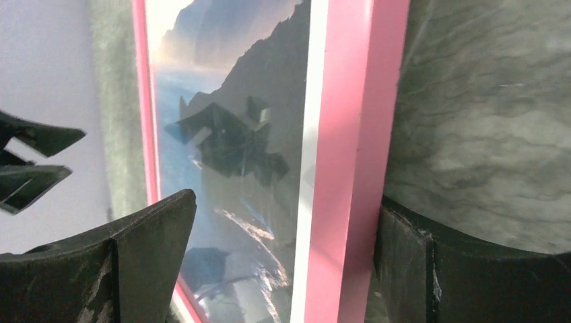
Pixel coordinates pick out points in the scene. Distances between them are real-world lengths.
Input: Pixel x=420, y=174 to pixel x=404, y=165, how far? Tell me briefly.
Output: It comes to 0.9 cm.
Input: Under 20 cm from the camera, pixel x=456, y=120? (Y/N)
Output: Y
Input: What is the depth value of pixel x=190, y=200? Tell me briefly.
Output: It's about 14.2 cm away.
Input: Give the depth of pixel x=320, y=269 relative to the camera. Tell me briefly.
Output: That's 13.4 cm.
